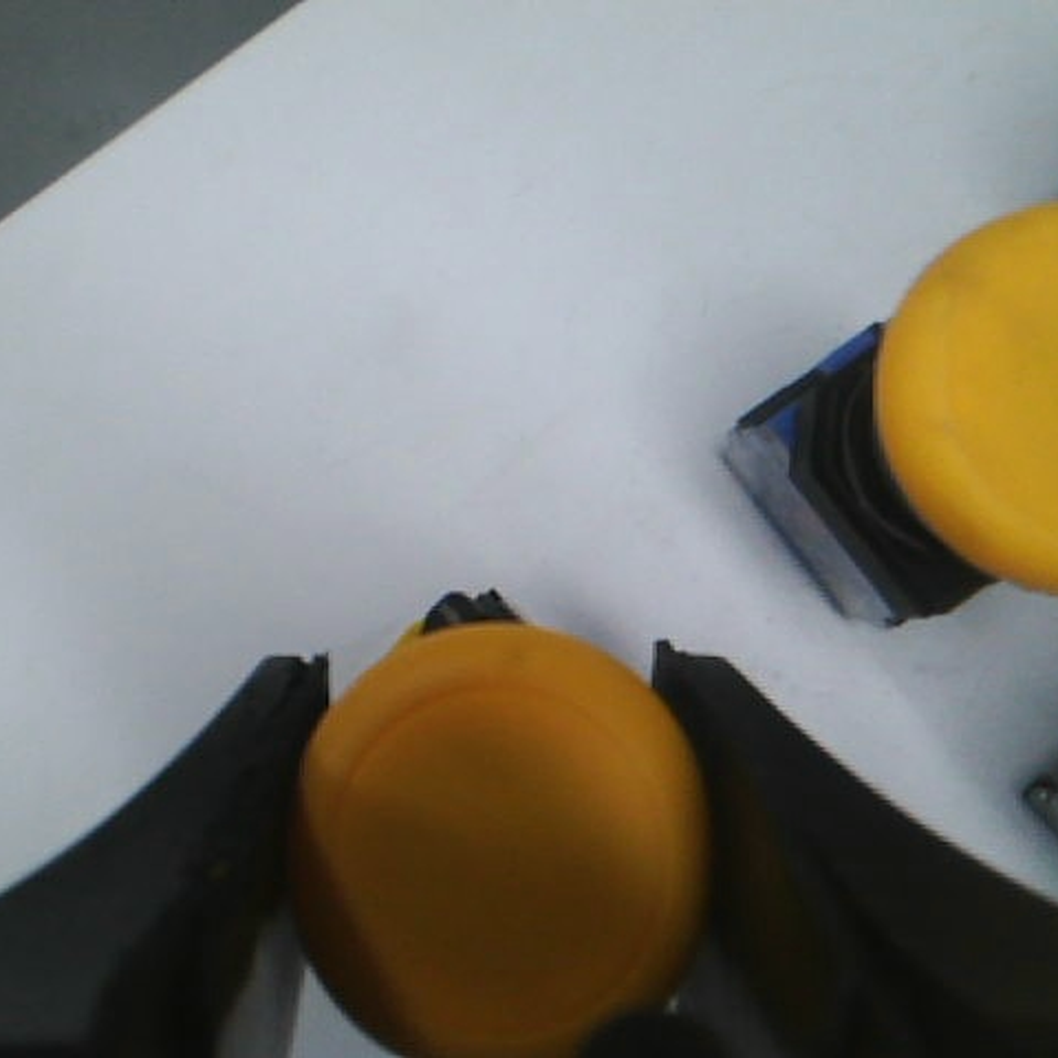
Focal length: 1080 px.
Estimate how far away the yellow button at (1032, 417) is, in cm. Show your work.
Real size: about 3.6 cm
Edge pixels: (1032, 210), (1032, 587)
Apparent size = 587 - 210 = 377 px
Depth = focal length * real size / apparent size = 1080 * 3.6 / 377 = 10.3 cm
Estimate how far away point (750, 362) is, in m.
0.174
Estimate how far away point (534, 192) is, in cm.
17.8
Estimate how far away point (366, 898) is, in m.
0.094
